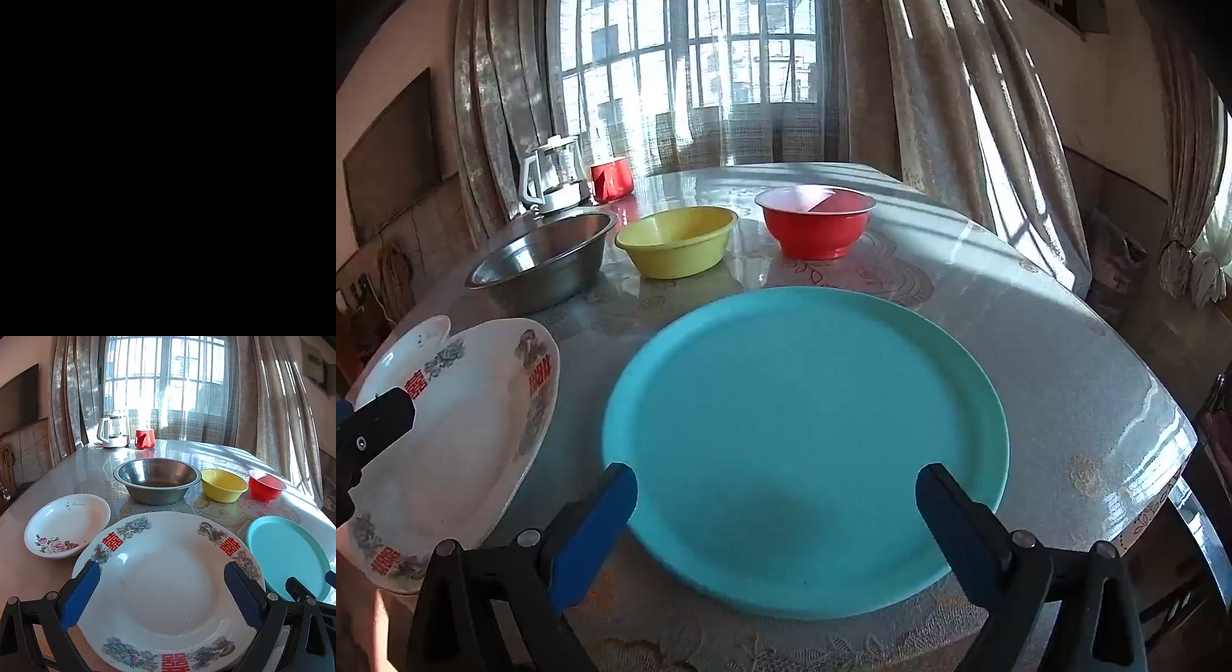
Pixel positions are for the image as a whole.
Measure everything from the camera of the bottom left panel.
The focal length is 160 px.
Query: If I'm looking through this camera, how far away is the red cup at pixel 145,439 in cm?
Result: Looks like 63.5 centimeters.
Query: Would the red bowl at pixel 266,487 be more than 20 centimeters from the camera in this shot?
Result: yes
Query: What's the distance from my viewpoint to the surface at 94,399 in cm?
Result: It's 86.6 centimeters away.
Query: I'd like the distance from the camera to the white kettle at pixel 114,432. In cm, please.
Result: Close to 68.1 centimeters.
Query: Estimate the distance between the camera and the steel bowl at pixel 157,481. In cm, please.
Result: I'd say 37.7 centimeters.
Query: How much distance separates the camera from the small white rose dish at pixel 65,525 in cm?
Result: Maybe 22.8 centimeters.
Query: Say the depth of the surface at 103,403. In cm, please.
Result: 93.4 centimeters, roughly.
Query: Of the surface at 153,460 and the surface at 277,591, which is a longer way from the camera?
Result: I'd go with the surface at 153,460.
